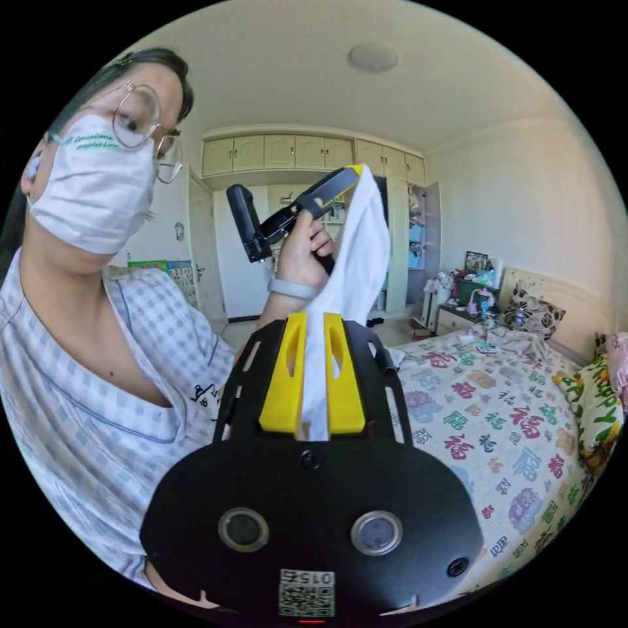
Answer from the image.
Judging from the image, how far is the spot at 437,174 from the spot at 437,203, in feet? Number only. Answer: 2.1
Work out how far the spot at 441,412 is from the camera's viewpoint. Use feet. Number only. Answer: 2.7
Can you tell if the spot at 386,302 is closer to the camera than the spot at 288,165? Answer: no
